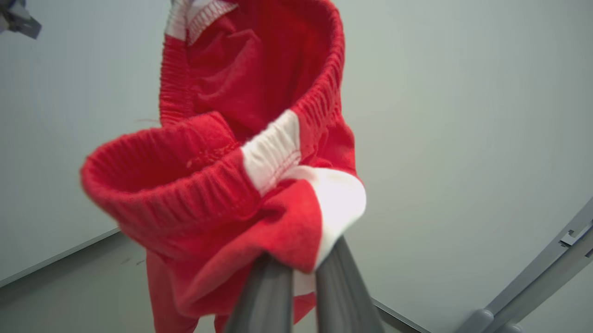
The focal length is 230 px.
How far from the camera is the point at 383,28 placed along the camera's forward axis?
1.543 feet

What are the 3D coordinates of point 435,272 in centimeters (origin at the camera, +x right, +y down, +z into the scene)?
(35.3, 27.0, 56.2)

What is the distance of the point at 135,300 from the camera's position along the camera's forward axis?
55.2cm

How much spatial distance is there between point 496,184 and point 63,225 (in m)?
0.967

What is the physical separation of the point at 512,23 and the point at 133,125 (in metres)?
0.826

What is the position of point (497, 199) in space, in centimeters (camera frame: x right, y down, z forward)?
(42.8, 7.1, 46.7)

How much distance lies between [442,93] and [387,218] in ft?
1.034

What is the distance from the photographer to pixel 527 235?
0.458 meters

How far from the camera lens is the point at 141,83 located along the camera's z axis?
0.525m

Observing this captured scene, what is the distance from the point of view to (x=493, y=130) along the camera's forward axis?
17.36 inches

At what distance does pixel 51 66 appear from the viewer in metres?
0.375

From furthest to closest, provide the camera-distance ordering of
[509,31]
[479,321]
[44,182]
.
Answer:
[479,321] > [44,182] > [509,31]

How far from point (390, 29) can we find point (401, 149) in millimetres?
257

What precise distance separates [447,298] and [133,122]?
90.6 cm

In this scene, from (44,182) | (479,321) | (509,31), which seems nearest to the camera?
(509,31)

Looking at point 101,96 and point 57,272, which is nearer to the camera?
point 101,96

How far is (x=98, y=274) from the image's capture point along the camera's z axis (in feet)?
1.897

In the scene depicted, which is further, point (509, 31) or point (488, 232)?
point (488, 232)

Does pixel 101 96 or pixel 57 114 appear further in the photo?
pixel 101 96

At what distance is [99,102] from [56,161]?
0.148 meters

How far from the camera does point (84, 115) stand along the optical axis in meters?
0.453

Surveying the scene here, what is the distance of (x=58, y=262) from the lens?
1.872ft

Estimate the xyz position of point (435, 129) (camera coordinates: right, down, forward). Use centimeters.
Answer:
(30.1, -7.9, 48.3)
